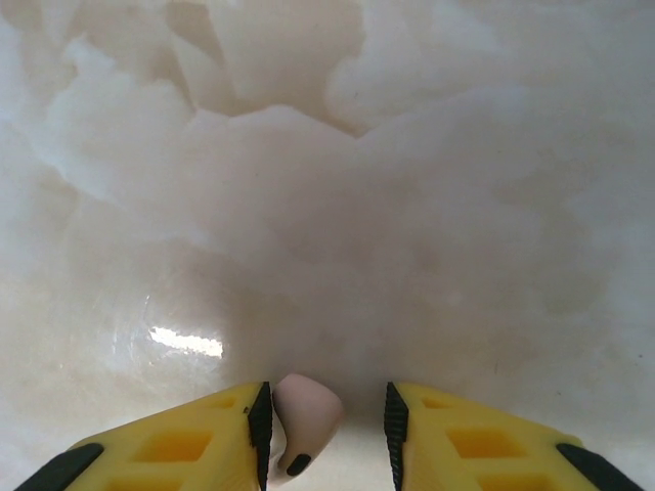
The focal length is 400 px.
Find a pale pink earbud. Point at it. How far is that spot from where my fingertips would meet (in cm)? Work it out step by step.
Where the fingertips would meet: pixel (330, 401), depth: about 9.3 cm
Pale pink earbud: pixel (308, 408), depth: about 9.1 cm
Forward = object depth - fingertip depth = 9.1 - 9.3 = -0.2 cm
Right of the fingertips: about -0.5 cm
Down from the fingertips: about 0.1 cm
Total distance = sqrt(forward^2 + right^2 + down^2) = sqrt((-0.2)^2 + (-0.5)^2 + 0.1^2) = 0.5 cm
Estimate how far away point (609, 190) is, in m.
0.078
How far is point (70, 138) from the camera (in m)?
0.087
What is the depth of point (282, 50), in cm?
7.9
